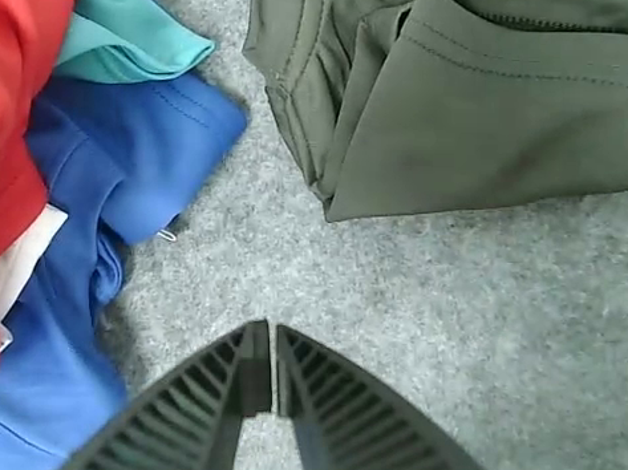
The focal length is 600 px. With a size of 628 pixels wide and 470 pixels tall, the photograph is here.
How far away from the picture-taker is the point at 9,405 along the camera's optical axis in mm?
234

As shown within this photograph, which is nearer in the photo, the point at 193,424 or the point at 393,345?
the point at 193,424

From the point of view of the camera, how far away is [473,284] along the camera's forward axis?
0.772 feet

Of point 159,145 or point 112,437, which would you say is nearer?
point 112,437

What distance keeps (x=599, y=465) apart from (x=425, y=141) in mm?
137

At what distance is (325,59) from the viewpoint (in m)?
0.227

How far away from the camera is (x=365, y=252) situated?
9.59 inches

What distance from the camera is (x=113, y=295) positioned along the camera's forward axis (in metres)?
0.251

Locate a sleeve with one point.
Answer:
(519, 89)

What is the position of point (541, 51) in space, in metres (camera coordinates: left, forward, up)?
(-0.085, 0.226, 0.069)

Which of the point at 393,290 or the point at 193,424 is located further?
the point at 393,290

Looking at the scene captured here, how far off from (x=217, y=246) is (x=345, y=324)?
64 mm

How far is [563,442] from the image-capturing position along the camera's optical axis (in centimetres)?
22.8

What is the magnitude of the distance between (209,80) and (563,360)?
0.598 ft

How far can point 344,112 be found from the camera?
0.227 m

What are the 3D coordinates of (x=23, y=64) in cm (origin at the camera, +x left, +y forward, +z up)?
(8.6, 17.8, 5.1)

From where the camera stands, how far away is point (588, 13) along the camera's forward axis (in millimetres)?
232

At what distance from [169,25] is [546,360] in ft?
0.666
